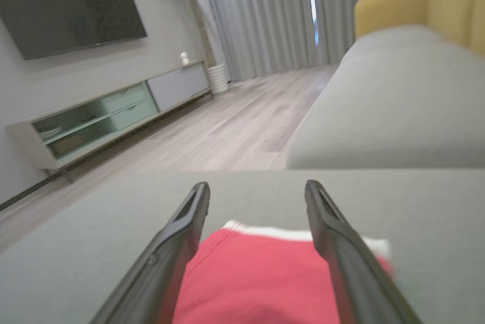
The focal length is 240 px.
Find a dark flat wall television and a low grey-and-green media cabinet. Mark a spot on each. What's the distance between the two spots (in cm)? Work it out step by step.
Dark flat wall television: at (66, 11), depth ≈ 179.5 cm
Low grey-and-green media cabinet: at (104, 117), depth ≈ 191.2 cm
Difference across the image ≈ 86.1 cm
Depth difference = 191.2 − 179.5 = 11.7 cm
Distance = √(difference across the image² + depth difference²) = √(86.1² + 11.7²) = 86.9 cm
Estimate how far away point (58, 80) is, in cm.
185.0
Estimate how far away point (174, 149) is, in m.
1.779
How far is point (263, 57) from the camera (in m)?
3.556
